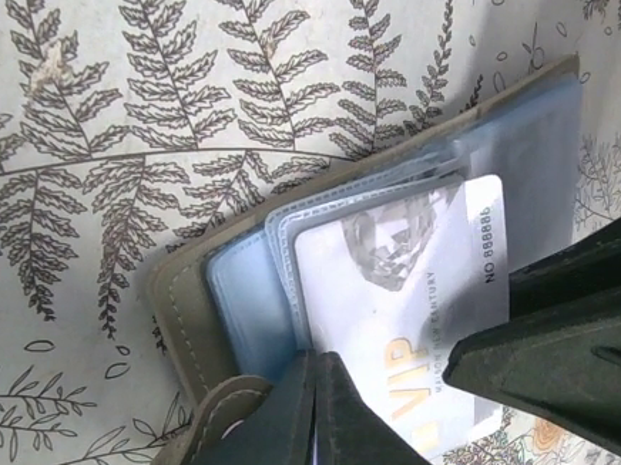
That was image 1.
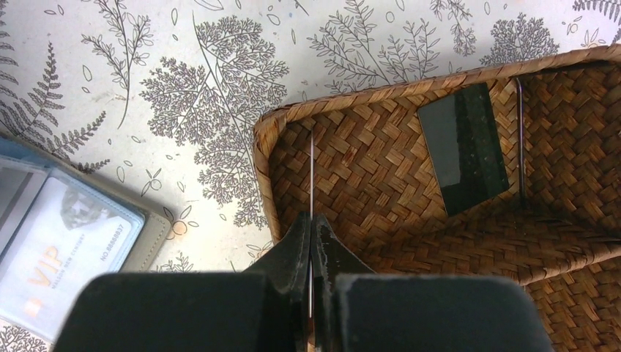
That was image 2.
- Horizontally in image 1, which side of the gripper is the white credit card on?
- Right.
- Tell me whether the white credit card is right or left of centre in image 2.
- Left.
